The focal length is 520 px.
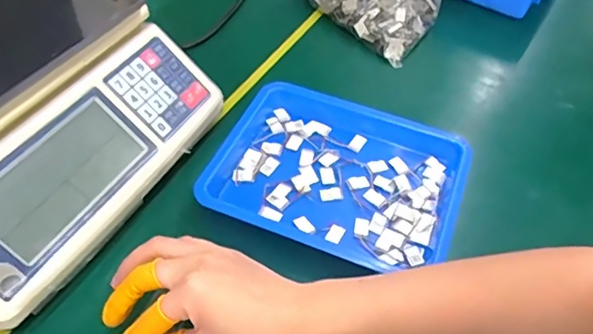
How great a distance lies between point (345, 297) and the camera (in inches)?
13.58

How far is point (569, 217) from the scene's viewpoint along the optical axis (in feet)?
1.591

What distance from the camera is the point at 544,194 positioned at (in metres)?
0.498

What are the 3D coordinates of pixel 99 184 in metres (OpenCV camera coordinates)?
(-0.160, 0.014, 0.425)

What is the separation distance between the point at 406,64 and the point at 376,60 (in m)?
0.035

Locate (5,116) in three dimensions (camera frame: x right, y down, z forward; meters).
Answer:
(-0.217, -0.037, 0.390)

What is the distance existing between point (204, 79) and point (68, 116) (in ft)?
0.439

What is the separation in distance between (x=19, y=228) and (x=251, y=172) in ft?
0.644

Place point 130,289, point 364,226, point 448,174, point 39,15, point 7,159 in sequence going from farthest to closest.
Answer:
point 39,15 → point 448,174 → point 364,226 → point 7,159 → point 130,289

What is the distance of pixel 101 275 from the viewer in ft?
1.386

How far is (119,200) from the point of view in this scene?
1.420 ft

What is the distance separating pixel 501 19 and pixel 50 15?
62.4 centimetres

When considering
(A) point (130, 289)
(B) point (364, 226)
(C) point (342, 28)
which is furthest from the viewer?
(C) point (342, 28)

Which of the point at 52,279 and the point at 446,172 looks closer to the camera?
the point at 52,279

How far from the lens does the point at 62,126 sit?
422mm

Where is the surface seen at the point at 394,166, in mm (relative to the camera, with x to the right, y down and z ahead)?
(95, 0, 507)

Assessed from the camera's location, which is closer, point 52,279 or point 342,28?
point 52,279

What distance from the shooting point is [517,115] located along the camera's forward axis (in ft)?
1.861

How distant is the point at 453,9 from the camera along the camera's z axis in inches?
27.14

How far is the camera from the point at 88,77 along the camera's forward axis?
440mm

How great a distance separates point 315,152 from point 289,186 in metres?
0.051

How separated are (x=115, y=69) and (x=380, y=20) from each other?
328 millimetres
